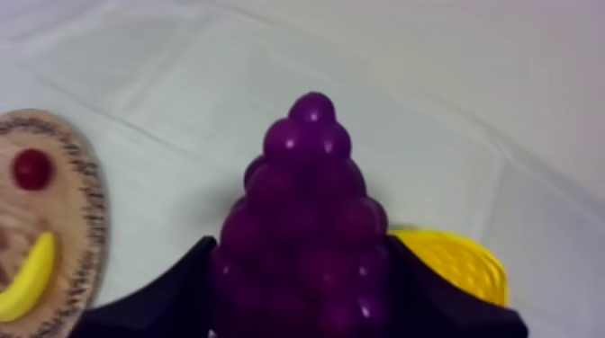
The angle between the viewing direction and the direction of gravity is 18°.
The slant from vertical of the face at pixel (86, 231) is 85°.
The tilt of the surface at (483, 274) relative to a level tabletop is 77°.
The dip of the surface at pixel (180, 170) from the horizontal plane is 0°.
